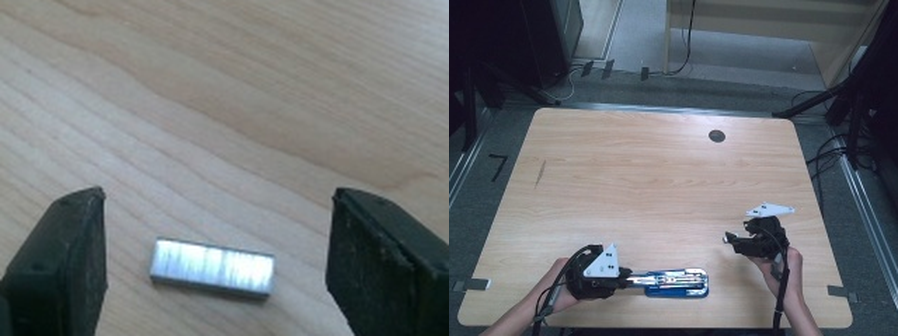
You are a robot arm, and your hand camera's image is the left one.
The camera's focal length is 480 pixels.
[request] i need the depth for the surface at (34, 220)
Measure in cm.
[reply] Roughly 15.3 centimetres.
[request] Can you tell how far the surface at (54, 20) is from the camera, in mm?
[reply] Its depth is about 188 millimetres.
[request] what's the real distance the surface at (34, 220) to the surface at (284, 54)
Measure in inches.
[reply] Close to 4.2 inches.
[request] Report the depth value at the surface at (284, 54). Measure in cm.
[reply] The camera is 18.4 centimetres from the surface at (284, 54).
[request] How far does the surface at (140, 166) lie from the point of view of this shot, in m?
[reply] Around 0.163 metres.
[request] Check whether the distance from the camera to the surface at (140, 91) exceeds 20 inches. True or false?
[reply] False
